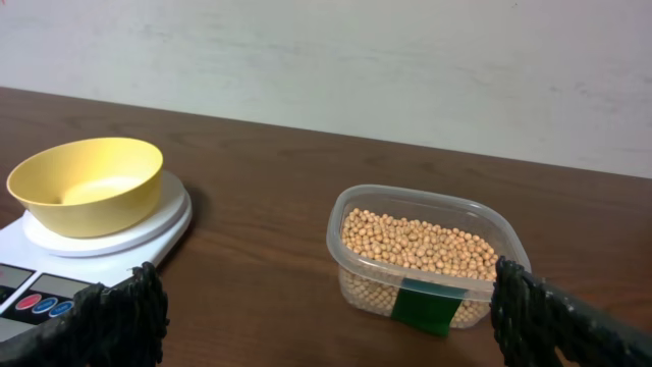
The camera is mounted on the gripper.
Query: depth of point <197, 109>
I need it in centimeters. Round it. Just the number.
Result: 64
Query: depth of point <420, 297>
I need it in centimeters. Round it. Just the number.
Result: 25
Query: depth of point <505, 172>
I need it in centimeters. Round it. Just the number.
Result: 54
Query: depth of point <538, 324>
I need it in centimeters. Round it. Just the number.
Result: 7
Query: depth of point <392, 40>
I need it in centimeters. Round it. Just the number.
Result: 53
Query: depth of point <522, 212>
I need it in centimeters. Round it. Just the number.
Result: 44
